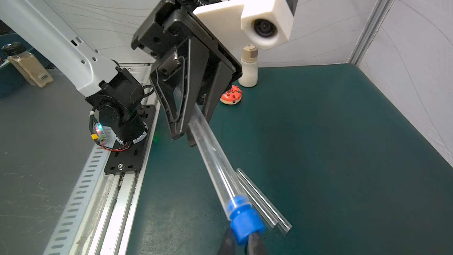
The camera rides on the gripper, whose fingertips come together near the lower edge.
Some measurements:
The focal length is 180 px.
What lateral and vertical jog brings the TCP onto the line toward the blue stopper @ [243, 224], in inches?

right by 0.1 inches, then up by 0.4 inches

Range to the blue stopper @ [243, 224]?
[a] 3.6 inches [b] 1.7 inches

a

